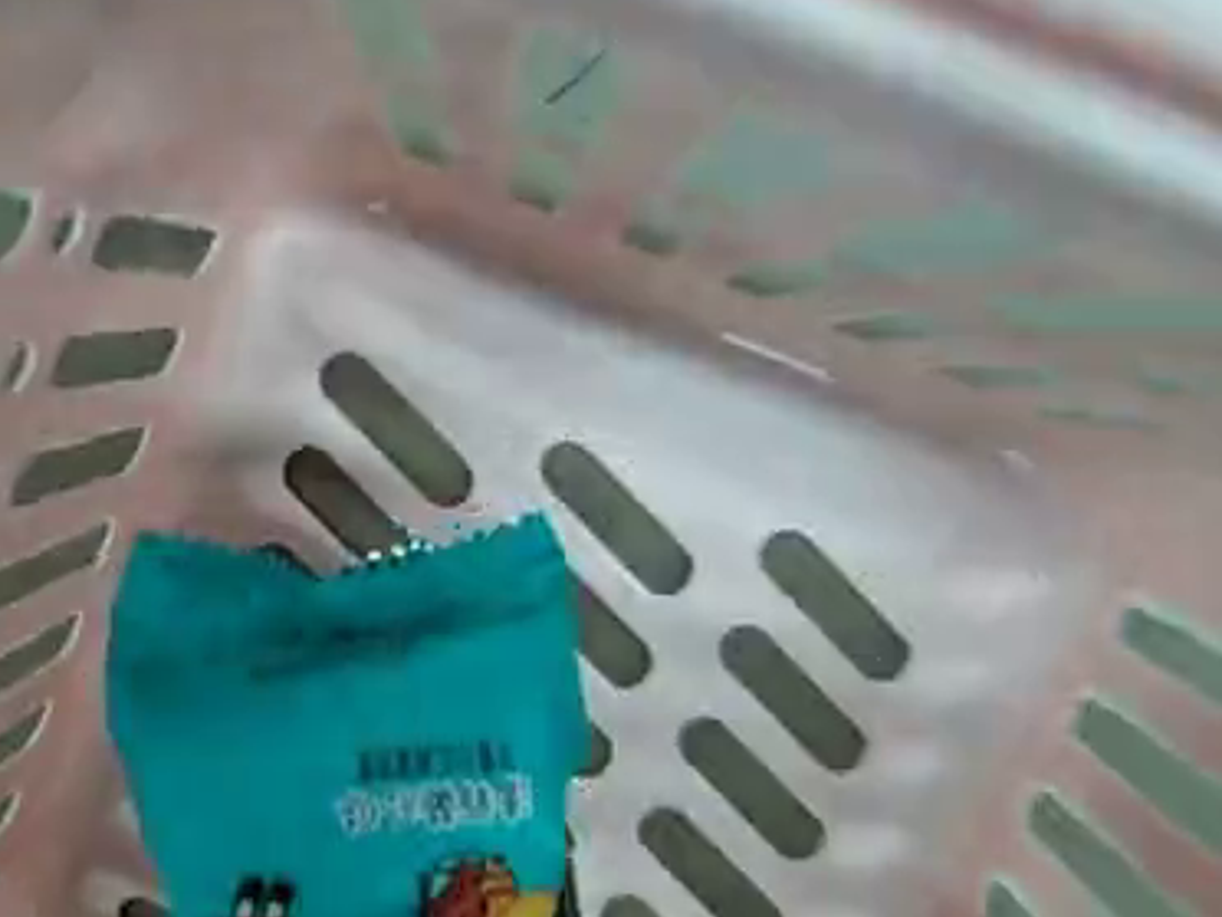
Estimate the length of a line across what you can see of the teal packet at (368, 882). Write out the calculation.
Physical size ≈ 3.7 cm
Endpoints: (161, 893), (565, 872)
Size in pixels = √((565 − 161)² + (893 − 872)²) = 405 px
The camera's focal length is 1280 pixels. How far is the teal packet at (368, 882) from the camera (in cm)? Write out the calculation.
Distance from the camera = focal length × physical size / size in pixels = 1280 × 3.7 / 405 = 11.7 cm
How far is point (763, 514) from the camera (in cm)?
22.0
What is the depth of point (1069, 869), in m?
0.189
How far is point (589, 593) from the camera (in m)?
0.224
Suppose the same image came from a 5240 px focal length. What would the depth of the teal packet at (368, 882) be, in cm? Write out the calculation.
Distance from the camera = focal length × physical size / size in pixels = 5240 × 3.7 / 405 = 47.9 cm
